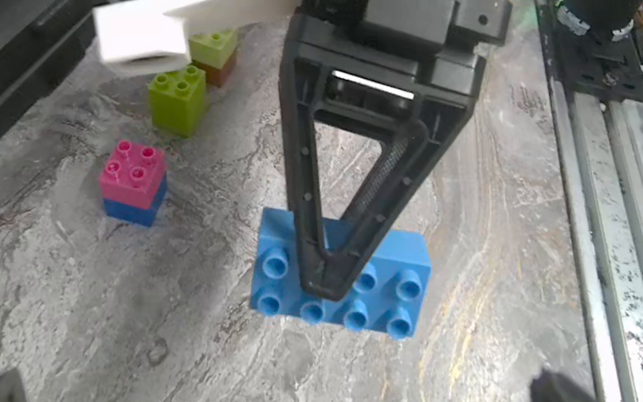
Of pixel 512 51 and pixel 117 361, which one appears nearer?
pixel 117 361

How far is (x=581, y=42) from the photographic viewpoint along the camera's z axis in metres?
0.495

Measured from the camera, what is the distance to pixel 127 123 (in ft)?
1.267

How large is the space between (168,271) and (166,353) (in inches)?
1.84

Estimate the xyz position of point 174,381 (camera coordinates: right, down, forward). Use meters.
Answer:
(-0.081, 0.088, 0.303)

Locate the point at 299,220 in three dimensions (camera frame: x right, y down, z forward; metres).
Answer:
(-0.009, 0.005, 0.185)

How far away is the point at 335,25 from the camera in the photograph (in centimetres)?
17.3

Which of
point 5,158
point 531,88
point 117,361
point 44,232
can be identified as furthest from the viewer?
point 531,88

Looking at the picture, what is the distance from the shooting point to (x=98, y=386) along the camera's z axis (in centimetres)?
29.5

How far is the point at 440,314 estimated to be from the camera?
34.9cm

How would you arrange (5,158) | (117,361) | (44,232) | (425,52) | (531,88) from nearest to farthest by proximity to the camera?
(425,52), (117,361), (44,232), (5,158), (531,88)

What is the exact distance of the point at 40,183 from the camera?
0.349 meters

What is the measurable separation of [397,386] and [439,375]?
2.6 centimetres

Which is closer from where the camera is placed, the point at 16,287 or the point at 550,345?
the point at 16,287

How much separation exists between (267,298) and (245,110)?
0.231 m

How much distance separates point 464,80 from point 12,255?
284 mm

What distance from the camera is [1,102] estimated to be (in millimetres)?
330

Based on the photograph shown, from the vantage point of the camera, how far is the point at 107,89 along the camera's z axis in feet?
1.311

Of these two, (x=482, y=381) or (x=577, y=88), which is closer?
(x=482, y=381)

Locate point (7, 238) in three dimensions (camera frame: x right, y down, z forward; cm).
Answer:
(-19.7, 2.1, 32.7)

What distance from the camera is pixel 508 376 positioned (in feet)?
1.108

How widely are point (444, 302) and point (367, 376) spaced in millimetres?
68

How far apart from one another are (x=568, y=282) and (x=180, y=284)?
249 mm
